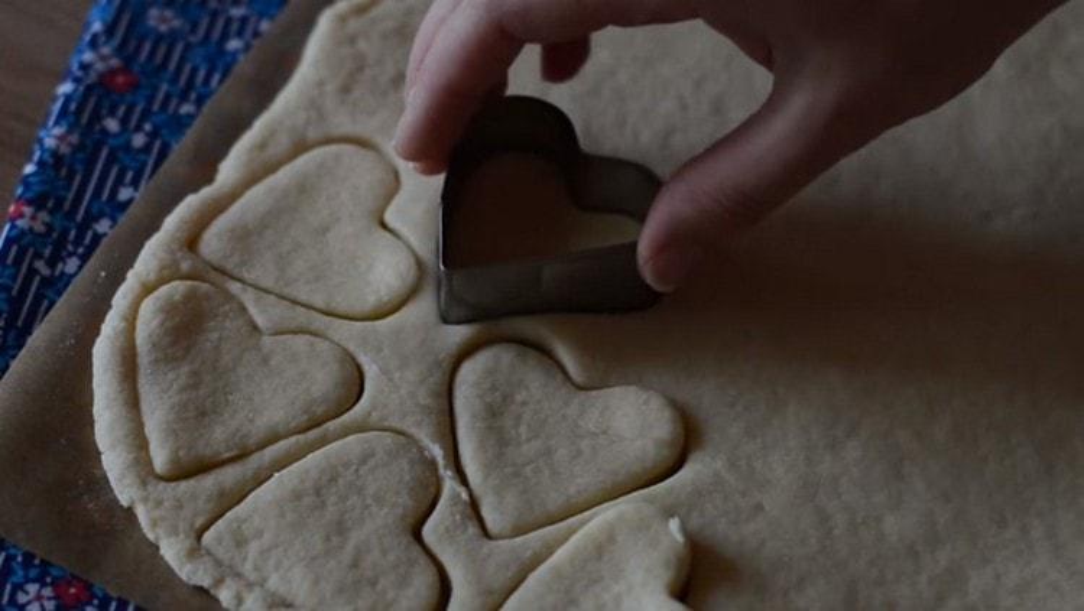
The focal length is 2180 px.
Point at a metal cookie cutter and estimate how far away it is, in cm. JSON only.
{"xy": [548, 272], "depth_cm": 53.4}
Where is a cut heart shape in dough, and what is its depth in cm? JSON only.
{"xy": [554, 439], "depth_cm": 52.9}
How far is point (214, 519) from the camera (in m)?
0.517
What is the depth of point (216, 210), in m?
0.566
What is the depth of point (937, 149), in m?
0.587
